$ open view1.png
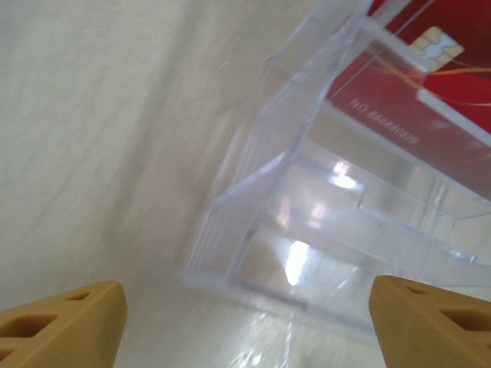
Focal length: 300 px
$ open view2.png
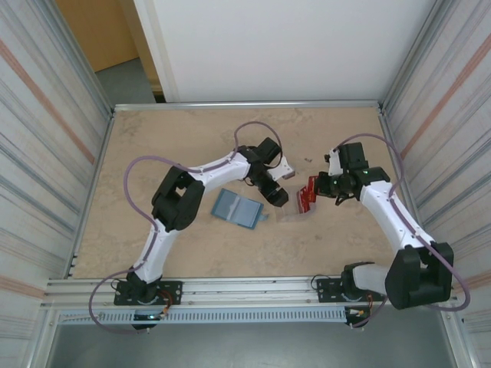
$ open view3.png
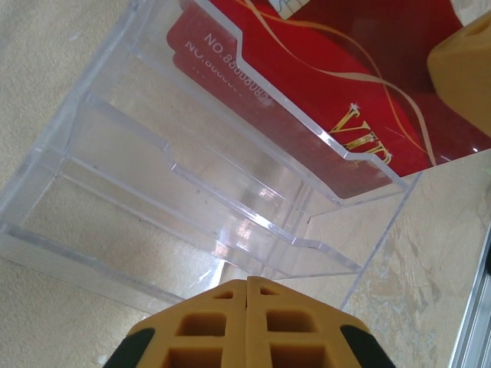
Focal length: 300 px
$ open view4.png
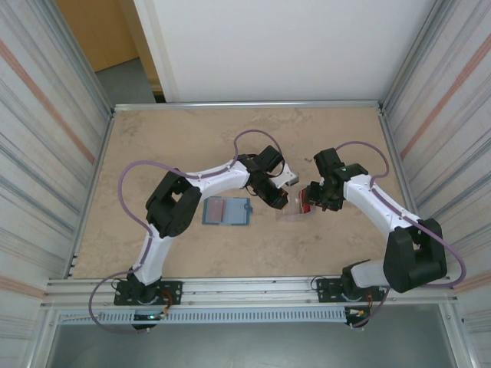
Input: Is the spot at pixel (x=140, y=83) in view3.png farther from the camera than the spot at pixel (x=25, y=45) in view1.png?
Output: Yes.
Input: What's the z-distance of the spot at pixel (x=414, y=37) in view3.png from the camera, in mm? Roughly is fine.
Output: 70
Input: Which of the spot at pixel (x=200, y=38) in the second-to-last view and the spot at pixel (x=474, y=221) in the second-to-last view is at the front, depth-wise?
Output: spot at pixel (x=200, y=38) in the second-to-last view
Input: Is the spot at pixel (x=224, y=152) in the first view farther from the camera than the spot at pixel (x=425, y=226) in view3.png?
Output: No.
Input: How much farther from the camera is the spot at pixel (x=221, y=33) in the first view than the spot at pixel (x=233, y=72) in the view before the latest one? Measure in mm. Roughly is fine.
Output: 27
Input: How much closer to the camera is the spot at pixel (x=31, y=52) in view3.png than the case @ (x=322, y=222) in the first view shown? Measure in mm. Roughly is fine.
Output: 28
